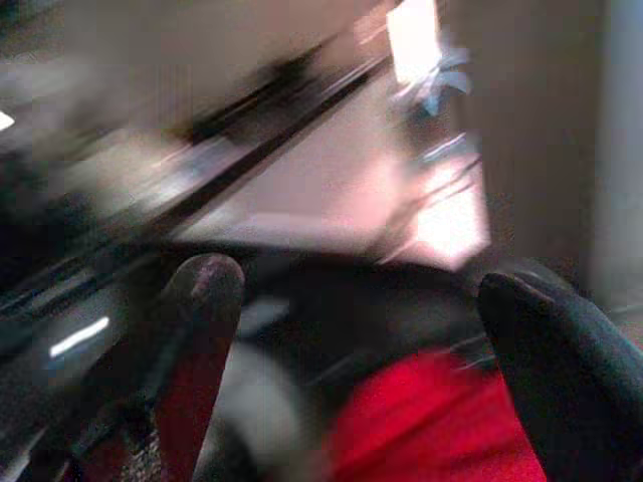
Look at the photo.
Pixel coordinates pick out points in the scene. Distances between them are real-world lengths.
Kindly provide the distance between the point at (17, 422) and the point at (601, 395).
Straight line: 47.0 cm.
Estimate the distance between the camera and the point at (173, 331).
Roughly 6.8 cm.
what depth is the point at (601, 395) at
6.1 cm from the camera.
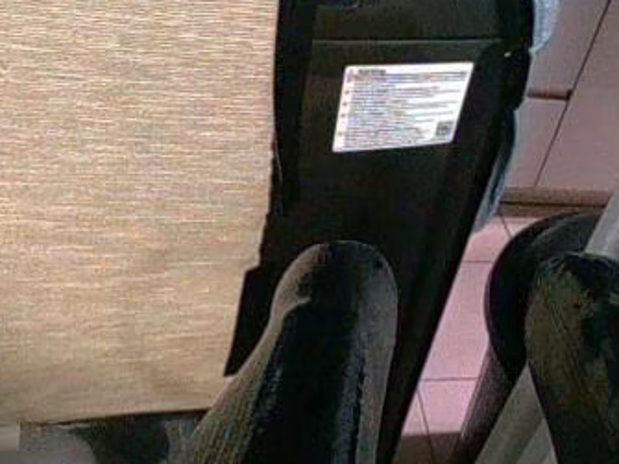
Kindly provide the distance between the point at (6, 267) and the point at (564, 459).
Straight line: 32.8 cm.
Estimate the distance between the camera and the point at (370, 300).
Roughly 8.7 cm.
what depth is the point at (122, 228) at
36.3 cm from the camera.
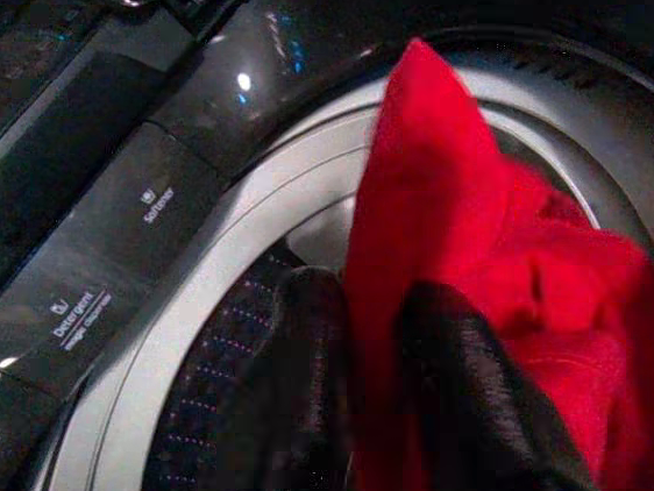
Kindly provide the distance between the point at (370, 75) and the point at (403, 132).
Straight line: 28.9 cm.
Estimate the distance between the camera and the point at (299, 180).
Roughly 41.5 cm.
what depth is the point at (4, 325) at
28.6 cm from the camera.
